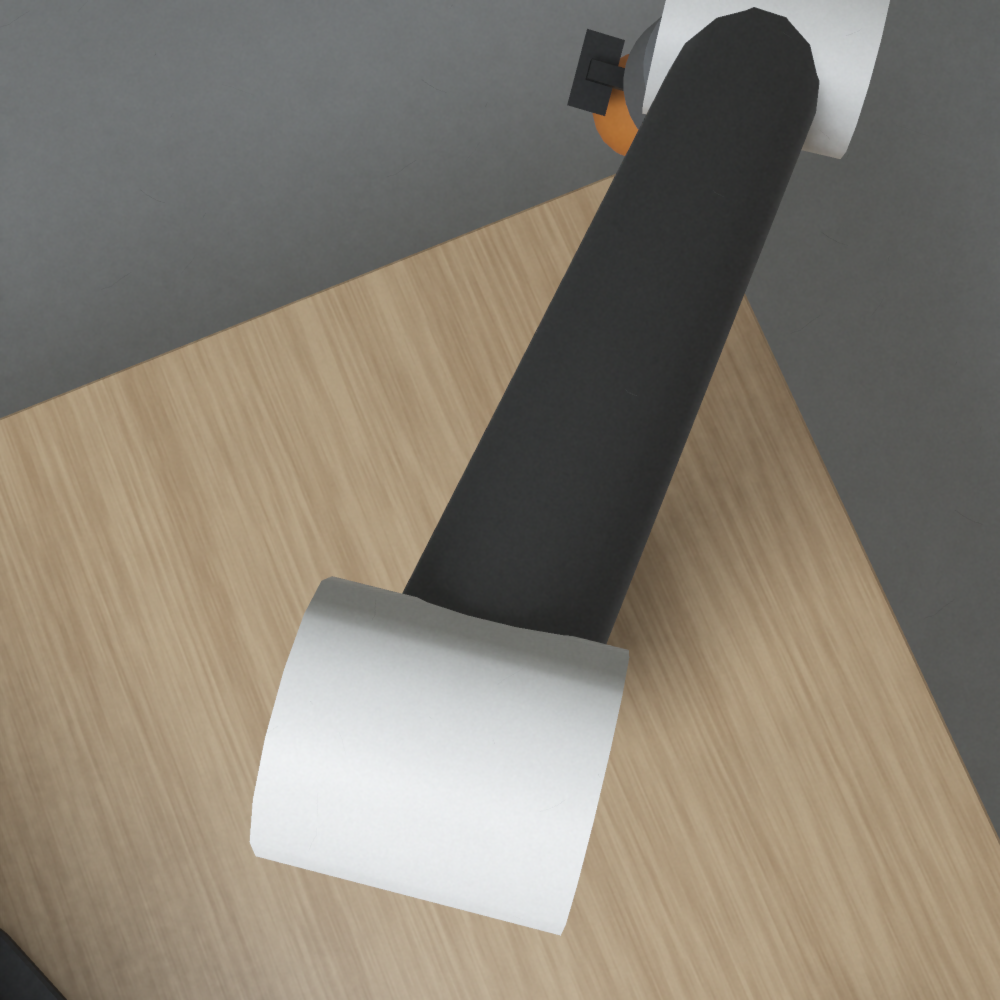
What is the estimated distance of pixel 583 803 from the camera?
0.45 metres

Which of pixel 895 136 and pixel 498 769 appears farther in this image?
pixel 895 136

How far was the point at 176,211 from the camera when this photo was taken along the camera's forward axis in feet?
6.48

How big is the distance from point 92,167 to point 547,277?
1070mm

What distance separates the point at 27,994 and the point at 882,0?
703mm

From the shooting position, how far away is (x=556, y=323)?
57.7 centimetres

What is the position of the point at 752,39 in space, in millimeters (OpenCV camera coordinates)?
(100, -183, 683)

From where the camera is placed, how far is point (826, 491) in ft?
3.42

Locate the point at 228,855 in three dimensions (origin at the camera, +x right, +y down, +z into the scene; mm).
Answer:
(-159, 208, 1004)

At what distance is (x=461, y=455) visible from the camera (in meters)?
1.05

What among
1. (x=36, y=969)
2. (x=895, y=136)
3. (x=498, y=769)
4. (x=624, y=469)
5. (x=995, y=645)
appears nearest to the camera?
(x=498, y=769)

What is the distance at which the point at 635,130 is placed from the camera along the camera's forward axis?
0.93m

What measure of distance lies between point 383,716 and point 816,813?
1.996 ft

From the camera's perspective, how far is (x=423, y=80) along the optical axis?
2004mm

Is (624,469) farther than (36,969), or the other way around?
(36,969)

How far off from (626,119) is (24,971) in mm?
588

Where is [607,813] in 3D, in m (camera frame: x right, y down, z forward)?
(0.063, 0.184, 1.006)

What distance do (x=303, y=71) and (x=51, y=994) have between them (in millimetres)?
1293

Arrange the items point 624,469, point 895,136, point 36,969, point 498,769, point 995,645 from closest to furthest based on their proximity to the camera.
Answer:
point 498,769
point 624,469
point 36,969
point 995,645
point 895,136

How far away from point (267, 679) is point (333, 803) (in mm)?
580

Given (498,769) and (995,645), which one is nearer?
(498,769)

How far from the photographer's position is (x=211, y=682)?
1.02m

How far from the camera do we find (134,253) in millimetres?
1965
